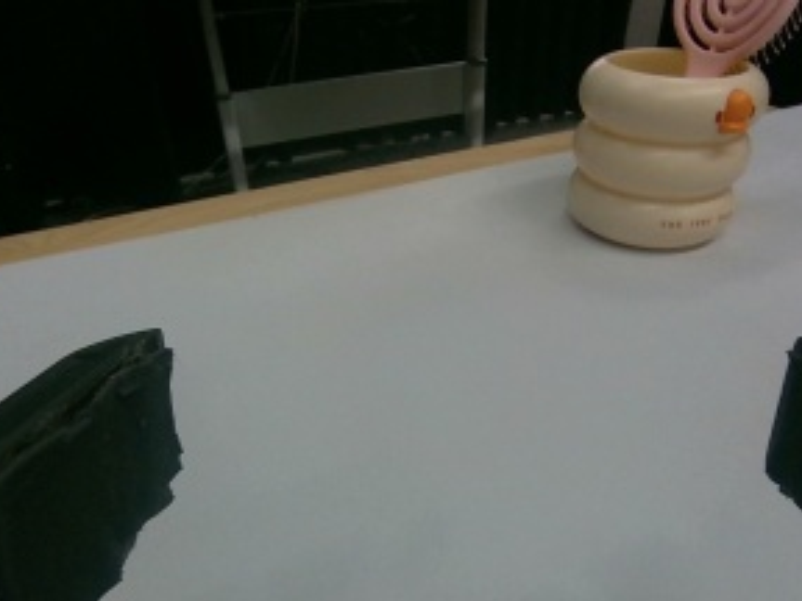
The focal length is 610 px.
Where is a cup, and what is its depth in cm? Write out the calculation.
Pixel: (664, 151)
Edge pixels: (574, 138), (748, 158)
Size in pixels = sqrt((748 - 574)^2 + (158 - 138)^2) = 175 px
Actual size ≈ 9.7 cm
Depth = focal length * actual size / size in pixels = 610 * 9.7 / 175 = 33.8 cm
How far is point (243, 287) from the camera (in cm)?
34.3
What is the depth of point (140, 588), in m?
0.193
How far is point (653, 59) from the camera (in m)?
0.375
